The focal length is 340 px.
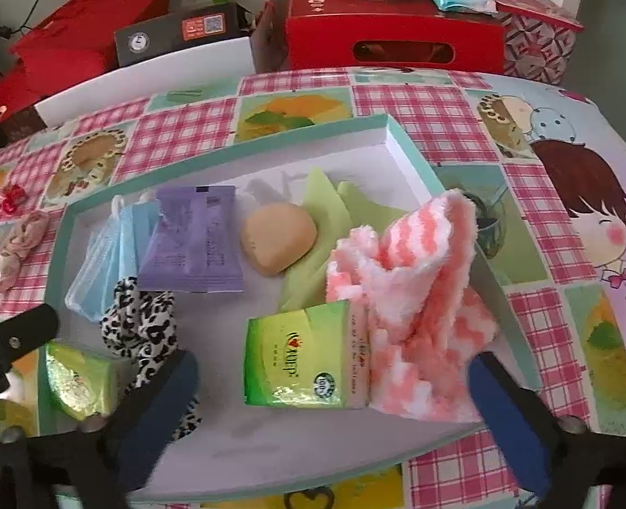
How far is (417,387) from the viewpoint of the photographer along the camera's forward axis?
0.382 ft

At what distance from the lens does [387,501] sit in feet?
0.465

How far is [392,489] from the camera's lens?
0.145 metres

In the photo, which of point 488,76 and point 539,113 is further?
point 488,76

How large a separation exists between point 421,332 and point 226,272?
0.113 meters

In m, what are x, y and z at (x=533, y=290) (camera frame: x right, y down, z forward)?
(0.150, 0.025, 0.195)

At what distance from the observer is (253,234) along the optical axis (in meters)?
0.213

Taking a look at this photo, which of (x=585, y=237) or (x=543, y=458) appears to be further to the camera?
(x=585, y=237)

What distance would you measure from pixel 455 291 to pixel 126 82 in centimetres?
50.2

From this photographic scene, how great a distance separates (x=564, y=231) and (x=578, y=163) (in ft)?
0.327

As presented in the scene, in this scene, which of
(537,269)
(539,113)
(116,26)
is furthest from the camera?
(116,26)

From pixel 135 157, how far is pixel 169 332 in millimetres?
235

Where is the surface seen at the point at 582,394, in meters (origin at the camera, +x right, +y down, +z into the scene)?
(0.170, 0.090, 0.150)

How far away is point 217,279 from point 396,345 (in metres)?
0.109

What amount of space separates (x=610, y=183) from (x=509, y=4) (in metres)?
0.369

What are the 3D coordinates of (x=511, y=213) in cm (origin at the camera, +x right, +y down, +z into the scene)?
(15.6, -3.3, 23.2)

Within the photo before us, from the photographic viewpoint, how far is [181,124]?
32.6cm

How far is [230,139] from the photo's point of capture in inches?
11.89

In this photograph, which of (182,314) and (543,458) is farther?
(182,314)

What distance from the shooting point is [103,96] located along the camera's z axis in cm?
40.7

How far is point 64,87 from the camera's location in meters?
0.393

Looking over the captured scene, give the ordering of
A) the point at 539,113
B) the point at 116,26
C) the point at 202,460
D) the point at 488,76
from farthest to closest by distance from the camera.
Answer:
the point at 116,26
the point at 488,76
the point at 539,113
the point at 202,460

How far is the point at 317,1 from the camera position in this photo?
424 mm
